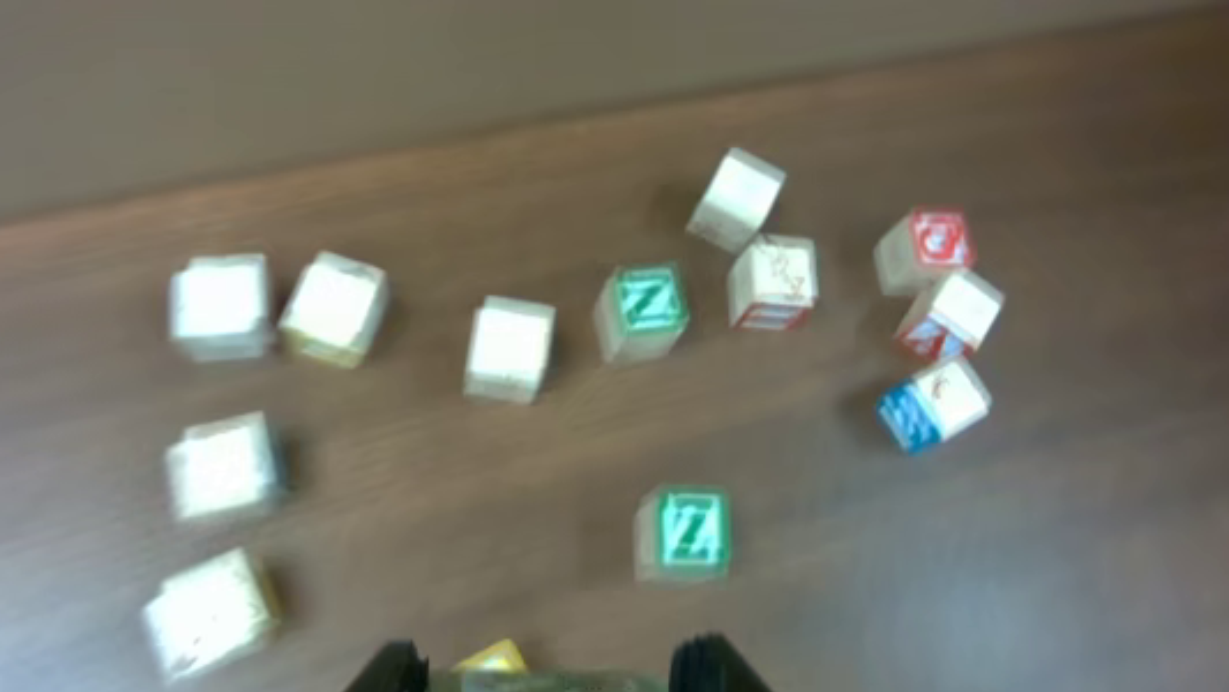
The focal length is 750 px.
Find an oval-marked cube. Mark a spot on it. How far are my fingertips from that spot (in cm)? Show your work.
Where the fingertips would meet: at (554, 682), depth ~ 9.5 cm
Oval-marked cube: at (939, 402), depth ~ 33.3 cm
Ahead = object depth - fingertip depth = 33.3 - 9.5 = 23.8 cm
Right of the fingertips ~ 17.0 cm
Down from the fingertips ~ -4.0 cm
Distance = sqrt(ahead**2 + right**2 + down**2) = sqrt(23.8**2 + 17.0**2 + (-4.0)**2) = 29.5 cm
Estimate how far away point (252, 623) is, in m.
0.270
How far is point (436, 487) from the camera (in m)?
0.321
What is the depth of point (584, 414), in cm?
34.1
